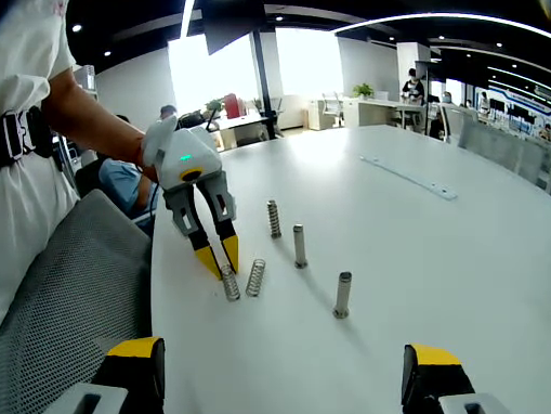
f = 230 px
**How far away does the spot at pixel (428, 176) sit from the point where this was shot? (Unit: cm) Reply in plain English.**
Seen from the camera, the spot at pixel (428, 176) lies at a depth of 50.3 cm.

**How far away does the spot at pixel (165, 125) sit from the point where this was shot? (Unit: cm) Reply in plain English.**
Relative to the camera, the spot at pixel (165, 125) sits at a depth of 20.9 cm.

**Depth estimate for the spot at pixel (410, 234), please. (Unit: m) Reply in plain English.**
From the viewpoint of this photo, the spot at pixel (410, 234) is 0.313 m away.

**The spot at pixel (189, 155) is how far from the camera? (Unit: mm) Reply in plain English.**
The spot at pixel (189, 155) is at a depth of 216 mm.

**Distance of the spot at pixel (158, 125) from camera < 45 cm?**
yes

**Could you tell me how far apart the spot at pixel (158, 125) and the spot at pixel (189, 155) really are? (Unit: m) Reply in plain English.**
As the crow flies, the spot at pixel (158, 125) to the spot at pixel (189, 155) is 0.051 m.

